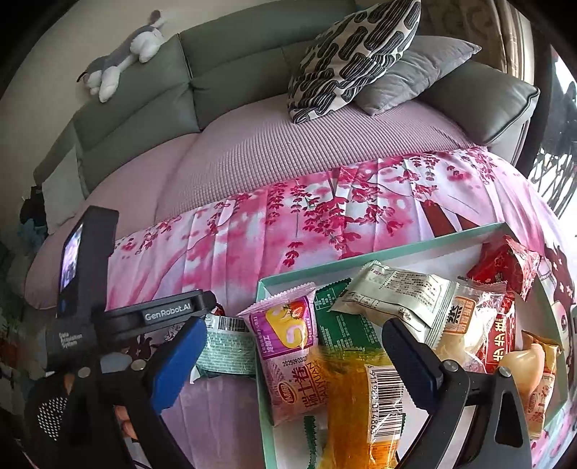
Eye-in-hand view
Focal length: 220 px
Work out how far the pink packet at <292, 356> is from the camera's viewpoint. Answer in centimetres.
13.9
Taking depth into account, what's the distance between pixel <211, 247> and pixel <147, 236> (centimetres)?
17.0
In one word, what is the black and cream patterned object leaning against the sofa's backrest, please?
Pillow
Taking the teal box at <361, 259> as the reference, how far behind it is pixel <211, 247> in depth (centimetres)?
8.8
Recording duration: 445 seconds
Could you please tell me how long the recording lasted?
445 seconds
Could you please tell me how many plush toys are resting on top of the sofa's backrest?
Just one
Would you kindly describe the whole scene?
A black gripper reaches over a table covered with a pink floral cloth, where an open box holds a variety of colourful packets. Behind the table is a sofa with a pink striped seat and a grey-green backrest, with cushions and a plush toy on it.
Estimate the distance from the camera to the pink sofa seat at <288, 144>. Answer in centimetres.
37.8
